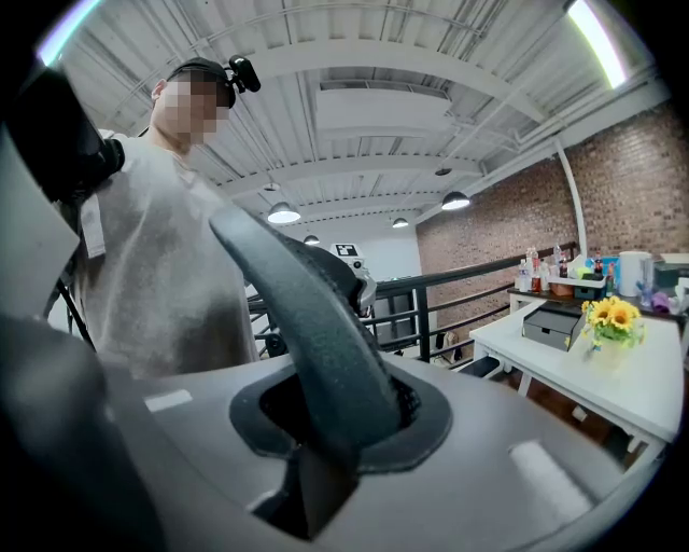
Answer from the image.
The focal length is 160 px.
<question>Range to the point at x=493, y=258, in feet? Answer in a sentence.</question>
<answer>In camera coordinates, the point at x=493, y=258 has a depth of 9.9 feet.</answer>
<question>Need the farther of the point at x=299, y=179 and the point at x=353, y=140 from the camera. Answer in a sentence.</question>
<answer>Of the pair the point at x=299, y=179 and the point at x=353, y=140, the one farther out is the point at x=299, y=179.</answer>
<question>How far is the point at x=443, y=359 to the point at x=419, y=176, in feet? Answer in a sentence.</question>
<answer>The 3D distance between the point at x=443, y=359 and the point at x=419, y=176 comes to 20.8 feet.</answer>
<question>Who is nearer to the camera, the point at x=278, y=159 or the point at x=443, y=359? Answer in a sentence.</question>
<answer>Of the point at x=278, y=159 and the point at x=443, y=359, nearest the camera position is the point at x=278, y=159.</answer>
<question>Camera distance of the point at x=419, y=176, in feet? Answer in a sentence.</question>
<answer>The z-distance from the camera to the point at x=419, y=176 is 11.4 feet.</answer>
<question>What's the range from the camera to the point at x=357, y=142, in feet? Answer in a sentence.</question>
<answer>The distance from the camera to the point at x=357, y=142 is 7.2 feet.</answer>
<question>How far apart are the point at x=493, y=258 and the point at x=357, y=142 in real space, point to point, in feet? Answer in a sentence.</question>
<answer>The distance from the point at x=493, y=258 to the point at x=357, y=142 is 12.3 feet.</answer>
